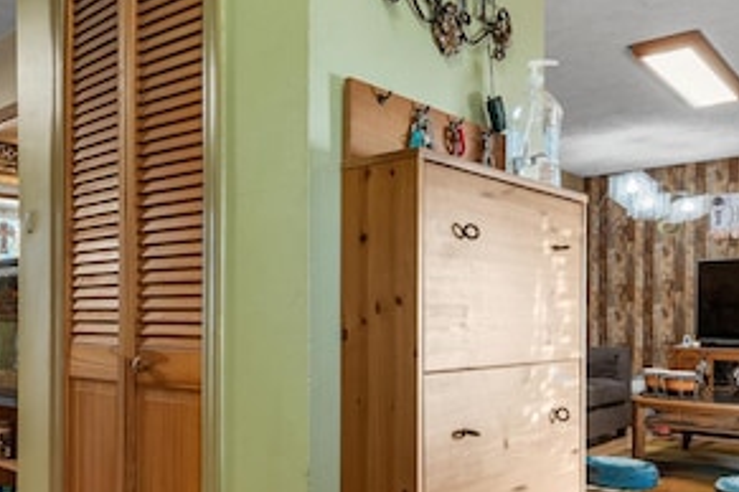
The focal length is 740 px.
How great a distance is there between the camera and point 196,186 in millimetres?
1674

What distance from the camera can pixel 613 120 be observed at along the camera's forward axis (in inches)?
232

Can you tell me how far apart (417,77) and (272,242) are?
0.53 m

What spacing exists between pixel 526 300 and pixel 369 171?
490 millimetres

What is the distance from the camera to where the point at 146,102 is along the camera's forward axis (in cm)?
182

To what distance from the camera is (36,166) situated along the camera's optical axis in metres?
2.13

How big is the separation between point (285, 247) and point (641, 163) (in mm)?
6715

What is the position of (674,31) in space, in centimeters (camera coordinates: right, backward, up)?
(157, -416, 110)

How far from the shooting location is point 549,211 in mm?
1757

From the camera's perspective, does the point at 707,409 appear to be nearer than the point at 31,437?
No

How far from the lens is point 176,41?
5.75 ft

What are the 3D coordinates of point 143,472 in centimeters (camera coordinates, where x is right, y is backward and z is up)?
(-55, -172, -55)

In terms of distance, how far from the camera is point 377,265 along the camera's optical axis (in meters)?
1.42

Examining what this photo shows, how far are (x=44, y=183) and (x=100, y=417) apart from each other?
27.8 inches

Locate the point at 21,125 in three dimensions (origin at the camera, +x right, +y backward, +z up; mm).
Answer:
(-1064, -2216, 362)

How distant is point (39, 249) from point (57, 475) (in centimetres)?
65

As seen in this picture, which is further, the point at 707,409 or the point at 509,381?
the point at 707,409

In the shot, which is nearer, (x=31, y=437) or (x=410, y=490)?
(x=410, y=490)

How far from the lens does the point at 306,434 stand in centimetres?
141

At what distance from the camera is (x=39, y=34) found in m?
2.18

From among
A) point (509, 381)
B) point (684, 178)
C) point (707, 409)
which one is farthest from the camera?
point (684, 178)

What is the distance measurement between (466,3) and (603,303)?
6562 mm

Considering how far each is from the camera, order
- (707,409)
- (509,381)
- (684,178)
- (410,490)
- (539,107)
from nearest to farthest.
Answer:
(410,490) → (509,381) → (539,107) → (707,409) → (684,178)
